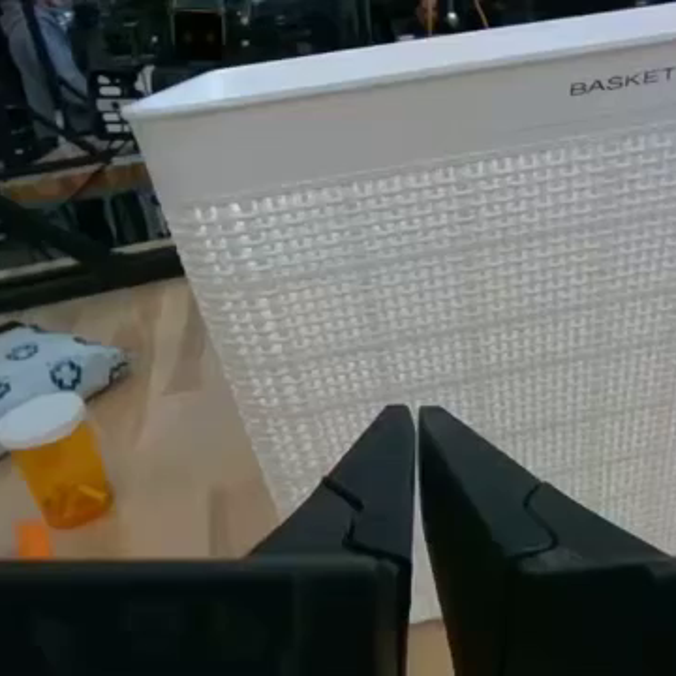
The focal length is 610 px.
The left/right gap between the gripper fingers and the round white cap measures 0.19 m left.
The photo places the round white cap at a depth of 0.34 m.
